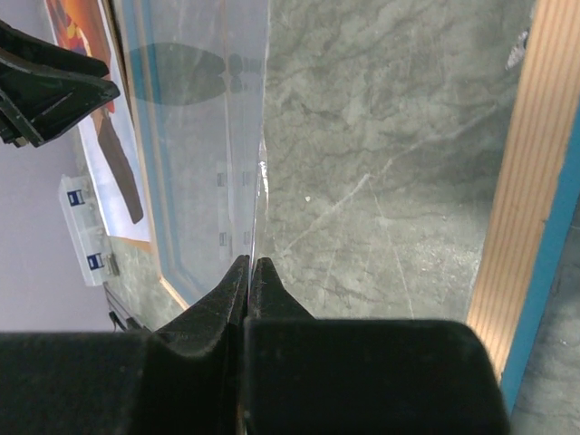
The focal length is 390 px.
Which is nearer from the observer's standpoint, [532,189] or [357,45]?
[532,189]

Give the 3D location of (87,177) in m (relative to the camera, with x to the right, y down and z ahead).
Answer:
(-0.374, -0.074, 0.705)

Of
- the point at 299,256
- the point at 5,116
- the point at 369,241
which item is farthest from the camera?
the point at 5,116

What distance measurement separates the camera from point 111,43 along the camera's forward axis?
0.394 metres

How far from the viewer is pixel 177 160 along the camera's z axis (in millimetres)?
347

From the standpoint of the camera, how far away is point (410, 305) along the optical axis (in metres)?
0.179

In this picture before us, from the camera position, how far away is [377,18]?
0.154 meters

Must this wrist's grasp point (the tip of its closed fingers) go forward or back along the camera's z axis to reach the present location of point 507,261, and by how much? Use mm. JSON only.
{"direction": "back", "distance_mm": 29}

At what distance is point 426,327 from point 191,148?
305mm

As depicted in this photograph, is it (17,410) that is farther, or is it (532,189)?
(532,189)

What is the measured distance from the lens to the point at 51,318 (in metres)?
0.796

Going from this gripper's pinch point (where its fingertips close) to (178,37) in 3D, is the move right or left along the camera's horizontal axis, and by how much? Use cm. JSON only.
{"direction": "left", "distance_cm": 7.0}

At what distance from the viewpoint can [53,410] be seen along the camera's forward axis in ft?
0.095

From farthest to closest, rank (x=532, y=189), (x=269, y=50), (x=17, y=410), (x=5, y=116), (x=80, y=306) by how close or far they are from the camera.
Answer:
(x=80, y=306)
(x=5, y=116)
(x=269, y=50)
(x=532, y=189)
(x=17, y=410)

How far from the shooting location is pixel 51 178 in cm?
76.5

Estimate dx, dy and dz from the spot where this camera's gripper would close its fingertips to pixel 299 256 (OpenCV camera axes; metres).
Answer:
(0.019, 0.006, 0.087)

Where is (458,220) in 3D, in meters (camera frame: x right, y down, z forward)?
(0.063, 0.001, 0.150)

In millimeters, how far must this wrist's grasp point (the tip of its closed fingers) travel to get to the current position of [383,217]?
64

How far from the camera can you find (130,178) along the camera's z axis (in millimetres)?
470

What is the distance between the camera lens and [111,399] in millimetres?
30

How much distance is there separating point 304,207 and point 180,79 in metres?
0.161

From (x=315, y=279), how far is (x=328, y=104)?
99 mm

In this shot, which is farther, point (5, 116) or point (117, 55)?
point (117, 55)

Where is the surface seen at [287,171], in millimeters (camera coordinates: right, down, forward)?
(-2, -26, 225)

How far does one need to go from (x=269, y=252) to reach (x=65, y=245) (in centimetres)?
70.3

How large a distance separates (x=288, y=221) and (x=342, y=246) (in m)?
0.044

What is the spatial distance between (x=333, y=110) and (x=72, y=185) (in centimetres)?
64.1
